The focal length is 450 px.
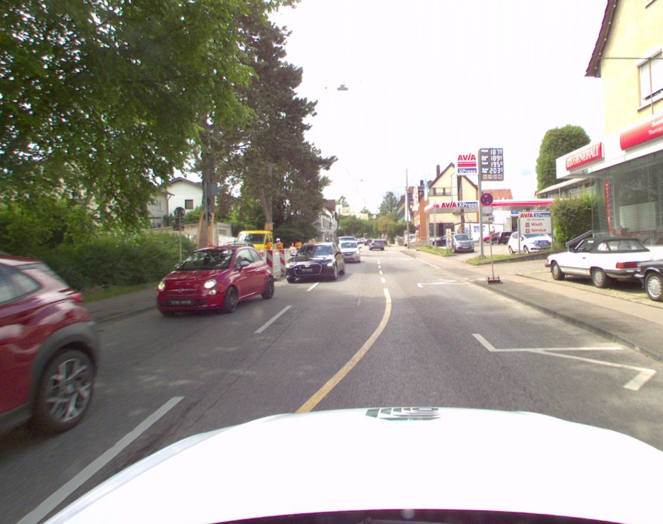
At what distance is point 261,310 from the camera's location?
10116 mm

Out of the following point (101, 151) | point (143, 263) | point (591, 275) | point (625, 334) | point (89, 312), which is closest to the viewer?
point (89, 312)

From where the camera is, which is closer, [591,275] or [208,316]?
[208,316]

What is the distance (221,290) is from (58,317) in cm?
612

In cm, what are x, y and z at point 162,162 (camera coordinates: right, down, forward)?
(-570, -344, 1645)

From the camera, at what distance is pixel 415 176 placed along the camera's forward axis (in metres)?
60.9

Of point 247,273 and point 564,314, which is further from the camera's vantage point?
point 247,273

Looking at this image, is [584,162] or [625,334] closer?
[625,334]

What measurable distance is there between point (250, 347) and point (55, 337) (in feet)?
9.39

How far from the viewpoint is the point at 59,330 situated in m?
4.11

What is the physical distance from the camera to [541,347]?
5.84m

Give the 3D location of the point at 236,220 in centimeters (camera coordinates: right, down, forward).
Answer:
(-912, -420, 4662)

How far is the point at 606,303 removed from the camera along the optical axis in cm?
852

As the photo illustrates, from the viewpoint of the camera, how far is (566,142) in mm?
65276

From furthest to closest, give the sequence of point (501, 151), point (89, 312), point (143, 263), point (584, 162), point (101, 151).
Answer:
point (501, 151), point (143, 263), point (101, 151), point (584, 162), point (89, 312)

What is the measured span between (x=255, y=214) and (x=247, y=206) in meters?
1.17

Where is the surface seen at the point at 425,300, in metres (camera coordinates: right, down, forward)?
(2.35, 0.93, 10.79)

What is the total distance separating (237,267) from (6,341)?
7.35m

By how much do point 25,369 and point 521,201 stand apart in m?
45.0

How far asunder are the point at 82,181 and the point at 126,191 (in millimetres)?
2779

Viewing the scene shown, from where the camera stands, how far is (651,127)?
9267 mm

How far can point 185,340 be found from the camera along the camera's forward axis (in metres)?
7.47

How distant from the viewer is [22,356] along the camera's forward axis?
3743mm
